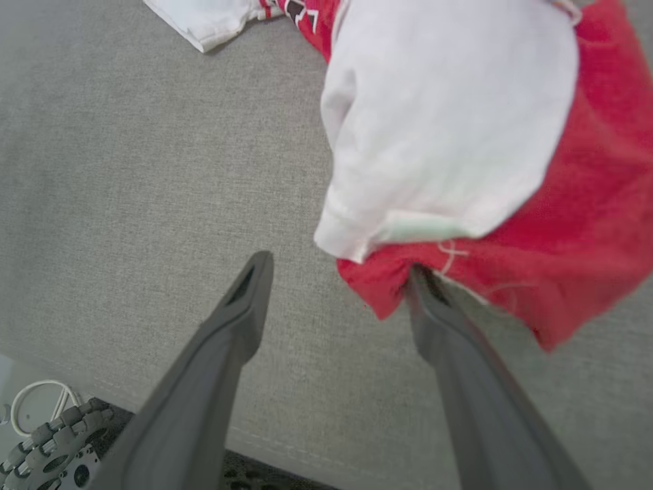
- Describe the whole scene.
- Two dark gripper fingers reach over a grey, fabric-like surface towards a crumpled red and white cloth item. More red and white fabric with black and white markings is at the top edge. At the lower left there is a dark, ridged, wheel-like part and a loop of white cable.
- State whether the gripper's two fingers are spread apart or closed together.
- Spread apart
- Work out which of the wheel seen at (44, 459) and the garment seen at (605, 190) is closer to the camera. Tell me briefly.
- The garment, it seems.
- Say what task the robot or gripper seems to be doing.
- It seems to be grasping or handling a piece of red and white cloth, perhaps to fold or move it.
